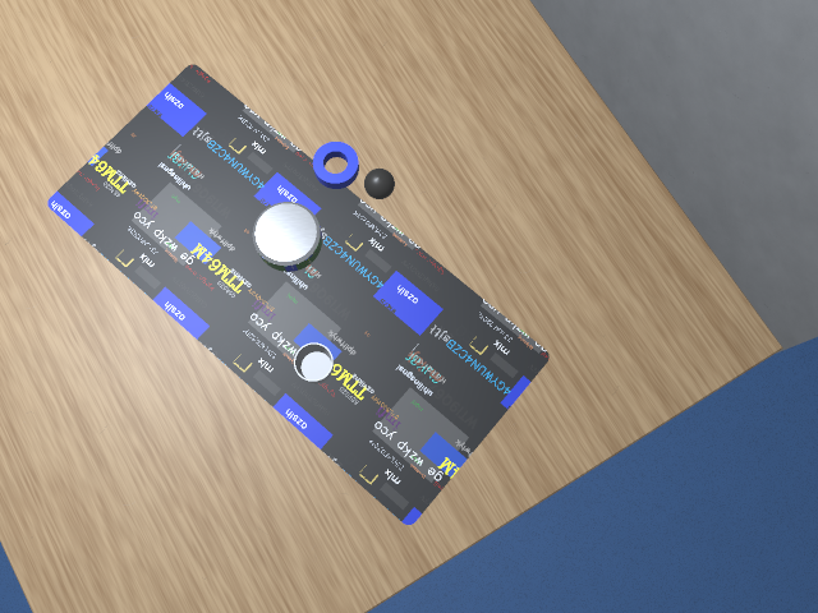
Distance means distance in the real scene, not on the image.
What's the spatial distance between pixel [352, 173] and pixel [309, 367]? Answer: 0.258 m
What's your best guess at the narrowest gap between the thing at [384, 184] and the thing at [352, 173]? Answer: 0.015 m
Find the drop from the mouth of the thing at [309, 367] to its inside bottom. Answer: 0.034 m
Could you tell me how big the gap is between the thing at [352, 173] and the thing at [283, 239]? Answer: 0.046 m
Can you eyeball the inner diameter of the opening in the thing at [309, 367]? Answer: 0.043 m
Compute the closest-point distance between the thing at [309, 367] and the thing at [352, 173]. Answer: 0.215 m
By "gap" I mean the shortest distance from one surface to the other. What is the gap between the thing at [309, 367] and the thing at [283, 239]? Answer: 0.104 m
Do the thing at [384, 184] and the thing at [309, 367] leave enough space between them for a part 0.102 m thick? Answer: yes
